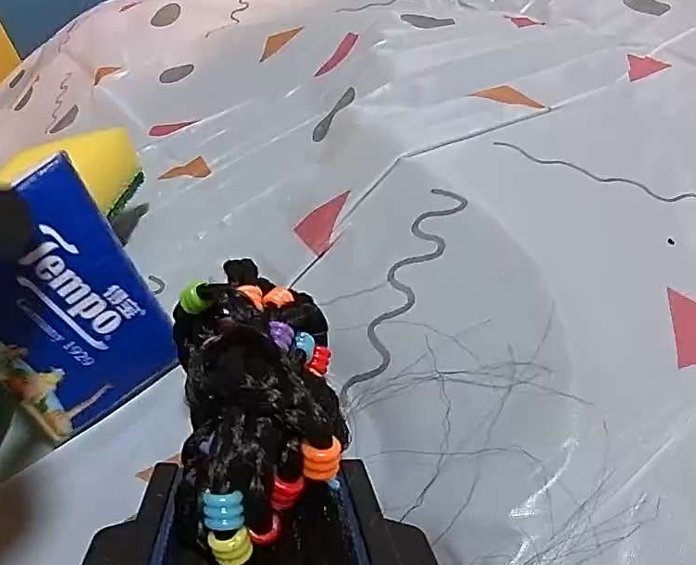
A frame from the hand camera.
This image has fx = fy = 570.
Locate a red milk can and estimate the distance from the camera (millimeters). I can't tell, because I don't see any red milk can.
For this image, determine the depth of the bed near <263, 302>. I can't find the bed in this picture.
Tell me how far into the scene the spot at <645, 440> sits, measured from the camera. 107 millimetres.
Find the depth of the black beaded braid near <262, 395>. 98 millimetres.
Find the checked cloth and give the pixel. I don't see the checked cloth anywhere in the frame.
